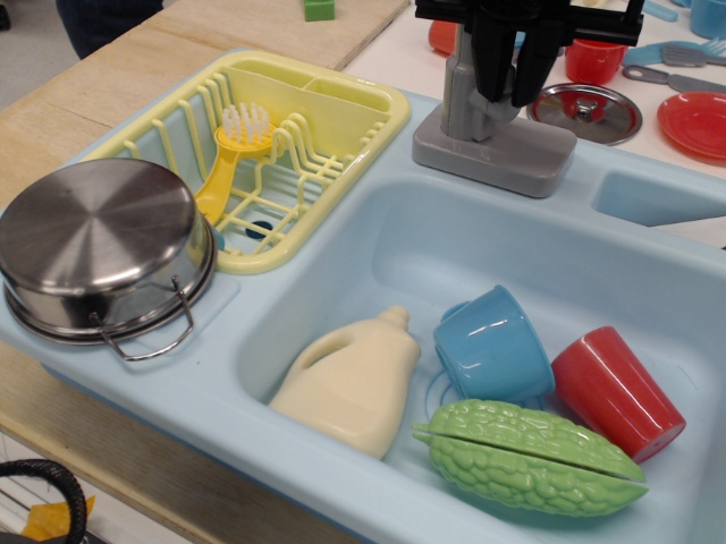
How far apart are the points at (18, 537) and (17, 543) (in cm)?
0.2
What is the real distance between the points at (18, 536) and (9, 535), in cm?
0.4
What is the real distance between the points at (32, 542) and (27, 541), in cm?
0.2
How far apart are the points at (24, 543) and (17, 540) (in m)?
0.003
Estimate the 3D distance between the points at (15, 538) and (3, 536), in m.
0.005
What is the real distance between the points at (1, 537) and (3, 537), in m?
0.001
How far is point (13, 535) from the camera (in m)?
0.260
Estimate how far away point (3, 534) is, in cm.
26.0
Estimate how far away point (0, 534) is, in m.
0.260
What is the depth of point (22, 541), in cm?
25.8
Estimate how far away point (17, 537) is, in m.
0.259
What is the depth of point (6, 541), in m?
0.258
